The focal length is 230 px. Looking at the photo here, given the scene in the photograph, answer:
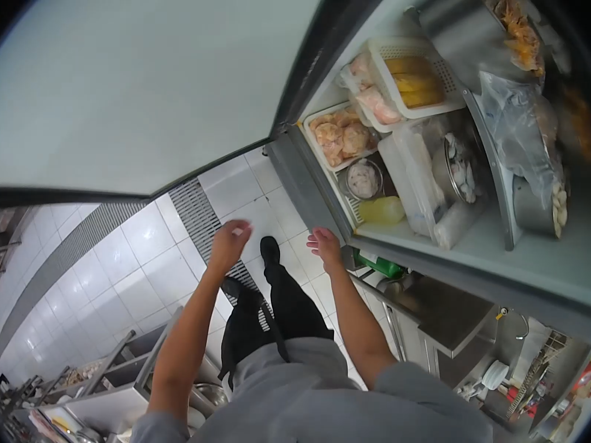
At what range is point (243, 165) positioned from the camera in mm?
1248

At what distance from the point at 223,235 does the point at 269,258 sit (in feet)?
2.640

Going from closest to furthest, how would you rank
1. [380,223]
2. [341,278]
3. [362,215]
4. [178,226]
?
1. [341,278]
2. [380,223]
3. [362,215]
4. [178,226]

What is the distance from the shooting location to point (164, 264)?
117.0 centimetres

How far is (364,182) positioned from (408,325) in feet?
2.465

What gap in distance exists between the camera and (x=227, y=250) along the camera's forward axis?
0.440 metres

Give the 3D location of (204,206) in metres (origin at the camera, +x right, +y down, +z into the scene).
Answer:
(-0.515, -0.093, 1.220)

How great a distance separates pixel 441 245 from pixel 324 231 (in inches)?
13.44

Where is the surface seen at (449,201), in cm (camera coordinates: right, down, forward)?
(34.2, -4.9, 42.1)

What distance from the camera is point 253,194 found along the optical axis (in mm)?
1260

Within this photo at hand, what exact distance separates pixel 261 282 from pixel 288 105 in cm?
100.4

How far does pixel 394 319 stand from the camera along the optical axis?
0.995 meters

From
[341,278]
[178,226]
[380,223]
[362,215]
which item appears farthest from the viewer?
[178,226]

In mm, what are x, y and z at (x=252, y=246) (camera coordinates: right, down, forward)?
(-248, 140, 1276)

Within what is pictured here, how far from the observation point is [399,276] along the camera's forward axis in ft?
3.071

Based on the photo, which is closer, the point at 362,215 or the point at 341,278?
the point at 341,278

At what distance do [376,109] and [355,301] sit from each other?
1.334 ft

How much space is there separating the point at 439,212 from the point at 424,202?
61 mm

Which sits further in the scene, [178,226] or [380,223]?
[178,226]

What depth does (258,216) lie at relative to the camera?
1.274m

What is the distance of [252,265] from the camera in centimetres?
126.3

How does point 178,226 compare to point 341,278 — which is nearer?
point 341,278

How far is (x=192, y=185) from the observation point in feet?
3.967
